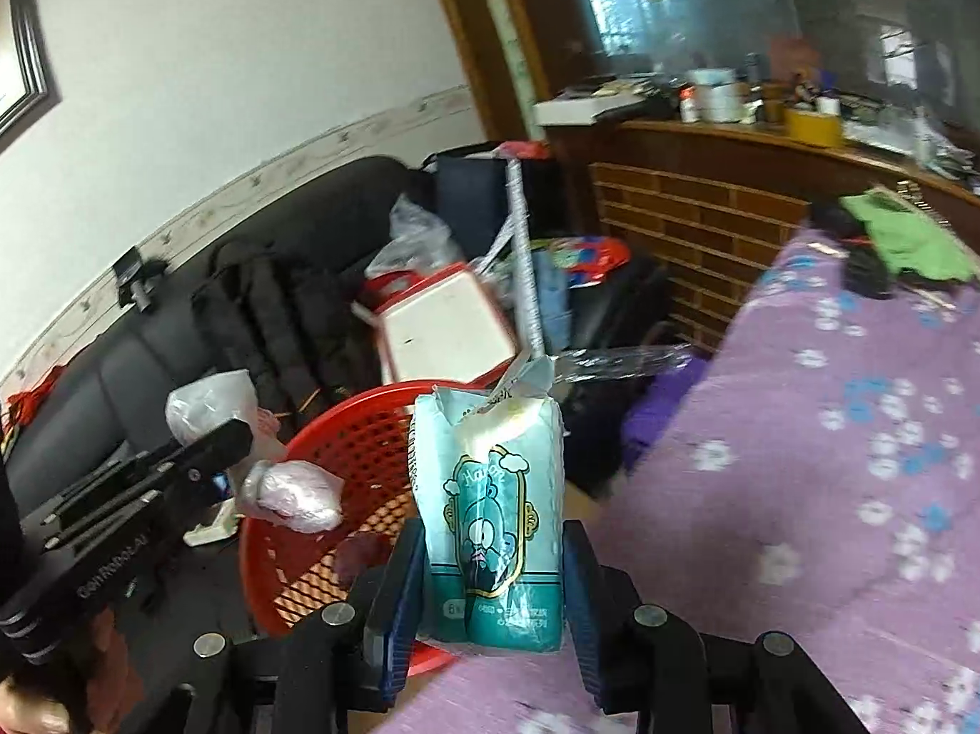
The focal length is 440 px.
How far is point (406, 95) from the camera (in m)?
1.118
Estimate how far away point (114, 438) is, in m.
0.748
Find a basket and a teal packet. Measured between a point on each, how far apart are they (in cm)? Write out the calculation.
Basket: pixel (360, 441), depth ≈ 33.0 cm
Teal packet: pixel (487, 467), depth ≈ 10.9 cm
Gap in the image plane ≈ 10.0 cm
Depth gap = 33.0 - 10.9 = 22.1 cm
Total distance = √(gap in the image plane² + depth gap²) = √(10.0² + 22.1²) = 24.3 cm
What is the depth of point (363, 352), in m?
0.763
